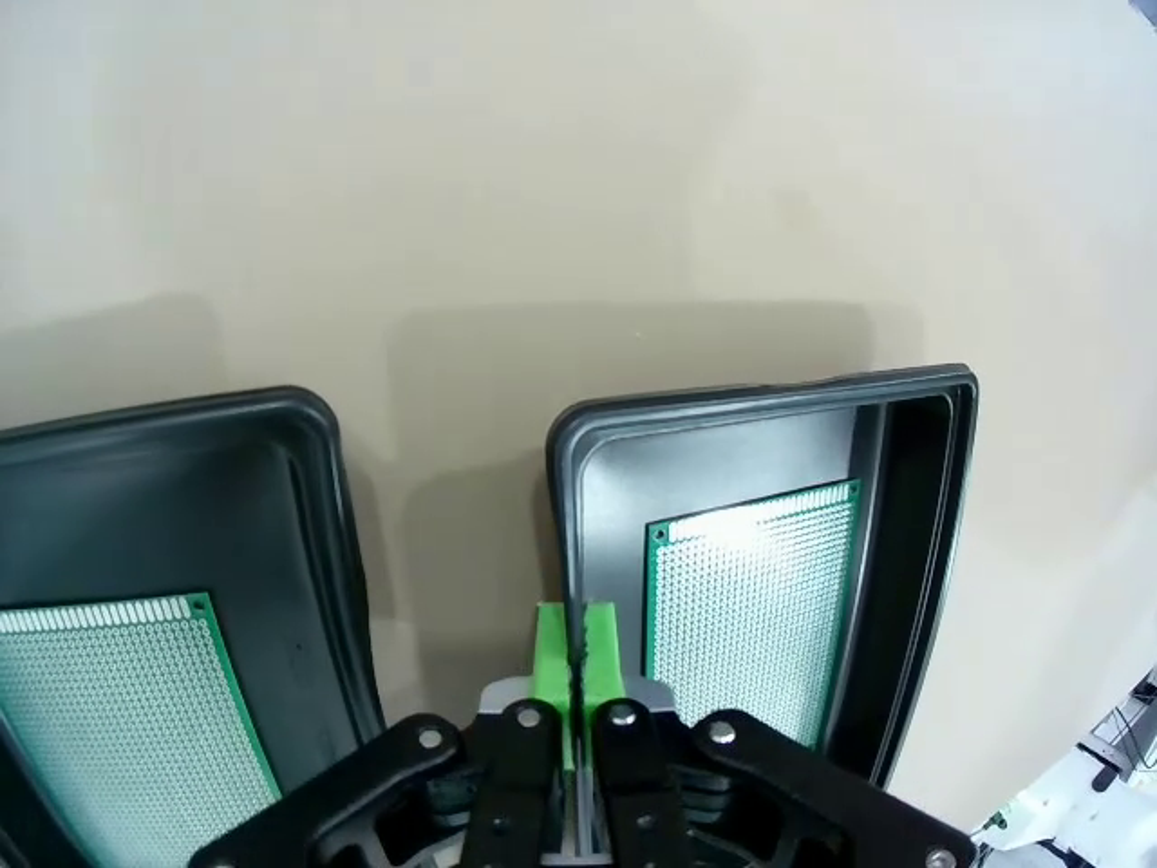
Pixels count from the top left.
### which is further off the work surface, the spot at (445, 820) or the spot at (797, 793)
spot at (797, 793)

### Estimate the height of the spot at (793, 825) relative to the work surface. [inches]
3.9

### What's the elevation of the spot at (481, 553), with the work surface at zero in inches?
0.0

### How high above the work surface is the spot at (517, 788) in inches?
3.1

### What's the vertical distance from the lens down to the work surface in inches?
5.8

